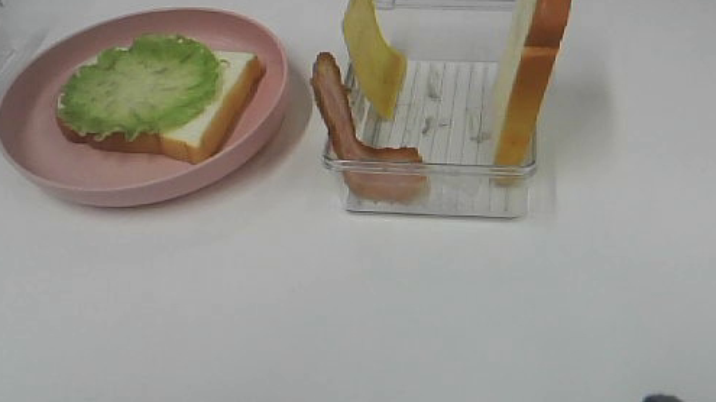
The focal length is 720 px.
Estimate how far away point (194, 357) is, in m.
0.412
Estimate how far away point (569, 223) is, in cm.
46.9
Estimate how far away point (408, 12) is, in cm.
55.8
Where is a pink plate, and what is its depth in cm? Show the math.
Location: (77, 172)
Opposite edges: (2, 148), (287, 67)
Span in pixels = √((287 - 2)² + (148 - 67)²) = 296 px
True span ≈ 19.9 cm
Depth = focal length × true span / span in pixels = 720 × 19.9 / 296 = 48.4 cm
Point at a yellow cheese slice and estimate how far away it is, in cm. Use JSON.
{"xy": [379, 67], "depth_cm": 54.1}
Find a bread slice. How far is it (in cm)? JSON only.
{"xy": [544, 3], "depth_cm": 40.1}
